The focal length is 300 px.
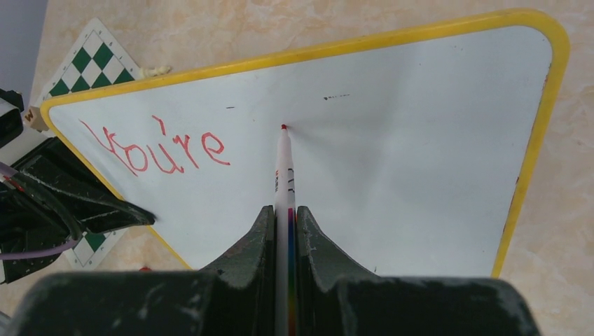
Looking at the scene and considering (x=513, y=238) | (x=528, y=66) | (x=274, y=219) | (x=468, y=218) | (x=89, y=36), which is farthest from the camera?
(x=89, y=36)

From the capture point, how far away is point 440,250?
0.252 m

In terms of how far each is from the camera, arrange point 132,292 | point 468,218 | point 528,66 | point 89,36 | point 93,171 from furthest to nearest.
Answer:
point 89,36 → point 93,171 → point 468,218 → point 528,66 → point 132,292

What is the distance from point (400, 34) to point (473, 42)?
35 mm

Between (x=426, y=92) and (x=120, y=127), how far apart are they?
0.730ft

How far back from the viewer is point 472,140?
17.9cm

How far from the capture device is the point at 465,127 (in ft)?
0.574

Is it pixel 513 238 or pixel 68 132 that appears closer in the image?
pixel 68 132

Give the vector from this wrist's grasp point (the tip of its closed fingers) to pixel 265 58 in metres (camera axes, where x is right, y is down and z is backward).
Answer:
(-0.014, -0.085, -0.025)

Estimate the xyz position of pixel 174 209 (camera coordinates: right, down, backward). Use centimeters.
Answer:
(-12.1, 3.9, -29.9)

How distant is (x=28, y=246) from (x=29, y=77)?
43.1 cm

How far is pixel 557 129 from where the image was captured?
0.993 feet

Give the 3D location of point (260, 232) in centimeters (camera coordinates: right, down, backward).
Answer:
(-1.3, 2.1, -10.3)

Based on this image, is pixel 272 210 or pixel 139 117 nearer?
pixel 272 210

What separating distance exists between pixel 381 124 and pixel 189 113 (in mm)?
130

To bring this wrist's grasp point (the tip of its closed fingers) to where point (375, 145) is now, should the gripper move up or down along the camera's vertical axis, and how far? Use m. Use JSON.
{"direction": "up", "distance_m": 0.037}

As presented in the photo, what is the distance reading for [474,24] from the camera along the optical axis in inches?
5.45

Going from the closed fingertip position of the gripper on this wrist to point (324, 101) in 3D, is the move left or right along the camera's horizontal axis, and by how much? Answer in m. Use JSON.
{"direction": "right", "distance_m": 0.021}

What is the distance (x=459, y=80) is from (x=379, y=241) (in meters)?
0.153

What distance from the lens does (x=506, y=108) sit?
0.528 feet

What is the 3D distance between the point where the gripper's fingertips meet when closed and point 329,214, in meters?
0.112

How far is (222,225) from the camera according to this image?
0.978ft

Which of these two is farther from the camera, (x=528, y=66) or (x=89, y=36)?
(x=89, y=36)

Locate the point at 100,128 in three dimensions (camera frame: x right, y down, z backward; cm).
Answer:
(-16.0, -3.4, -24.3)

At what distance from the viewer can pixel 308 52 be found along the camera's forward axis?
166 millimetres

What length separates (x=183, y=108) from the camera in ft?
0.686

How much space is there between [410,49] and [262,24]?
324 millimetres
